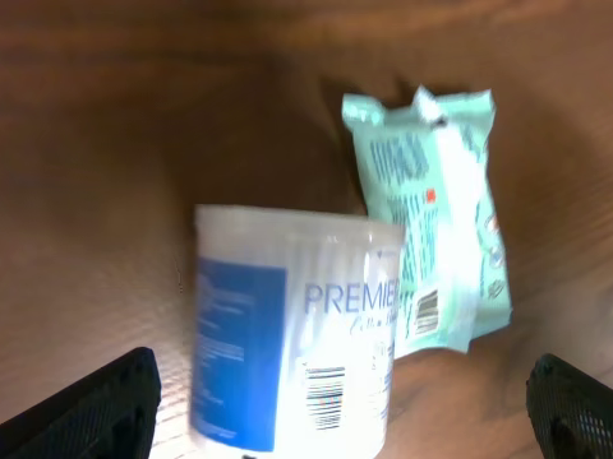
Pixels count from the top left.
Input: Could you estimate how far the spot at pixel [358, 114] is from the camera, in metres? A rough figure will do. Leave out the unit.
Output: 0.18
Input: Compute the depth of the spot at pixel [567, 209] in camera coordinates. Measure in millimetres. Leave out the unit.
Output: 244
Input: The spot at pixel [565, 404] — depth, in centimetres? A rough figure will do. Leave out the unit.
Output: 8
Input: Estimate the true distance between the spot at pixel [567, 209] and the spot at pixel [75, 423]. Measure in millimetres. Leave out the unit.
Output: 269
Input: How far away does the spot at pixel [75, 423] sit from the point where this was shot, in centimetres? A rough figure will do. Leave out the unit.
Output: 7
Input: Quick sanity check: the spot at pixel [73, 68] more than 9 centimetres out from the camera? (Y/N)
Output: Y
